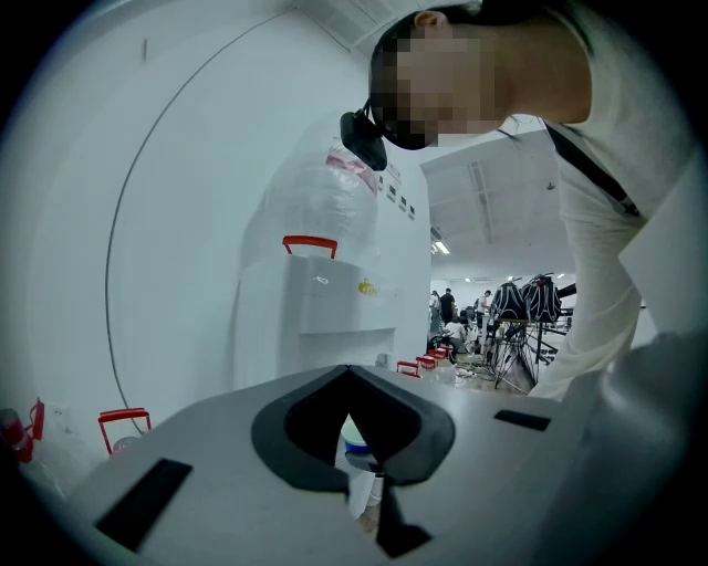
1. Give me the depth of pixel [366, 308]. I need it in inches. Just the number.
11.2
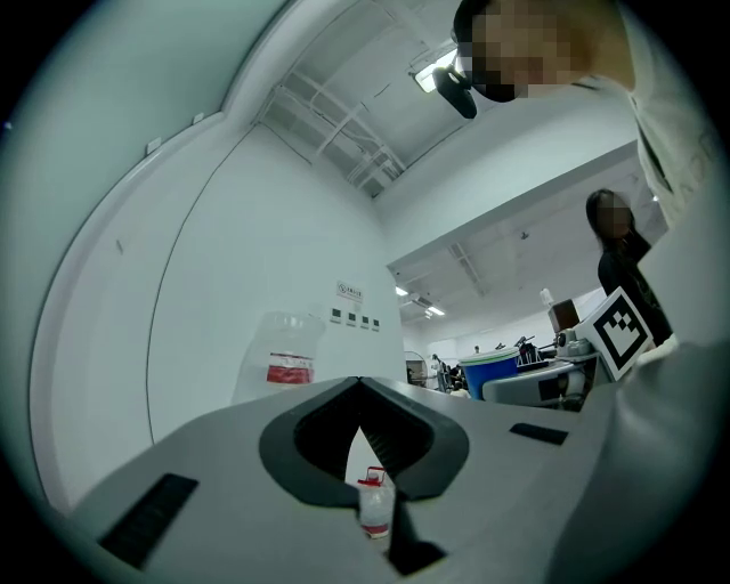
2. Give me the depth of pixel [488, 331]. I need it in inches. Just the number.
187.8
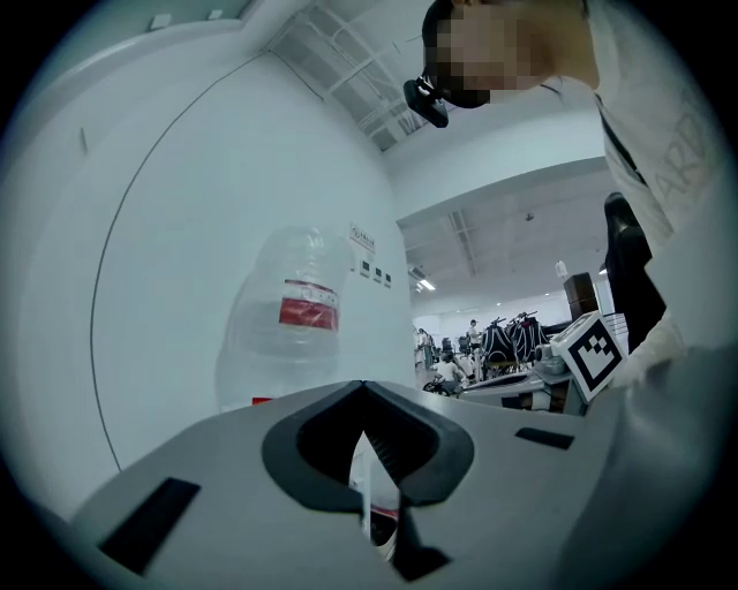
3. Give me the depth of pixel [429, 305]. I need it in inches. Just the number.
217.6
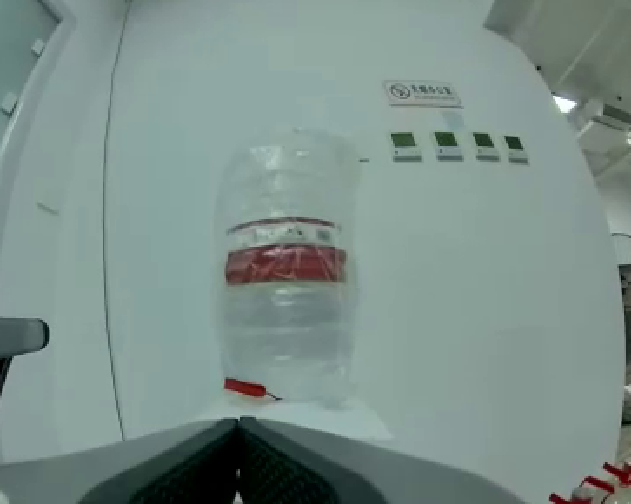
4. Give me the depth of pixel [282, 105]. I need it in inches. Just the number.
30.9
